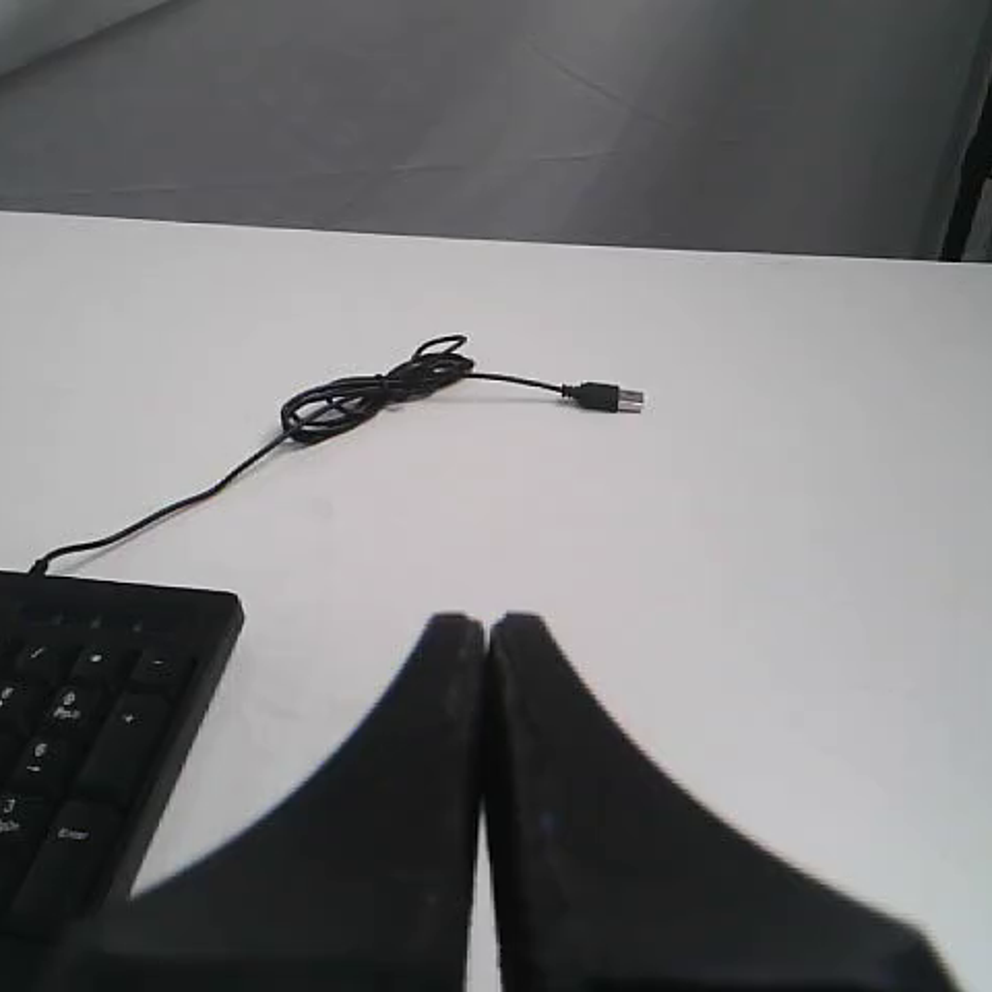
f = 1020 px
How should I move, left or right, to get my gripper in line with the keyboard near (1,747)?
Left

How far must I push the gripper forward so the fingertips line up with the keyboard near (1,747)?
14.6 cm

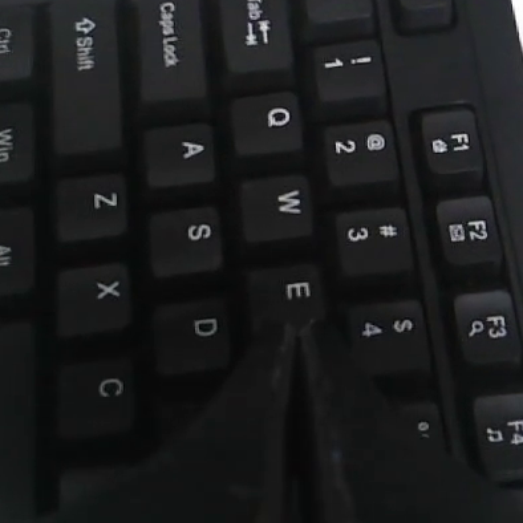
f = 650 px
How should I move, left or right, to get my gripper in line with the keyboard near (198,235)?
Left

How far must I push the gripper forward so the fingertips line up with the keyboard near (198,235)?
2.4 cm

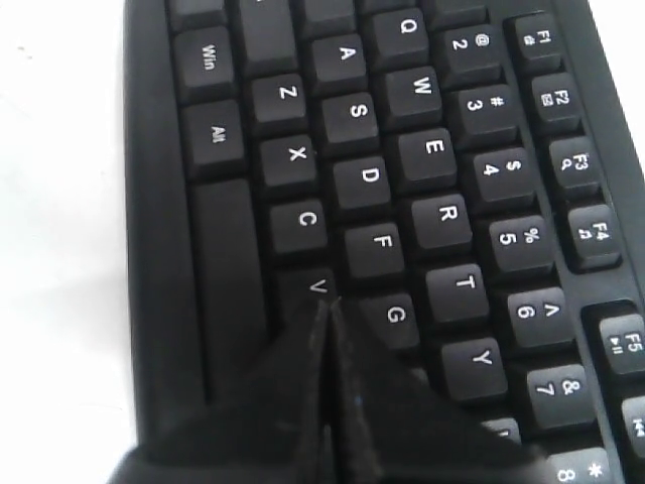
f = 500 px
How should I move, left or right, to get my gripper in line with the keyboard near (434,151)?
Right

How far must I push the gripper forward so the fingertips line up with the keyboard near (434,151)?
3.4 cm

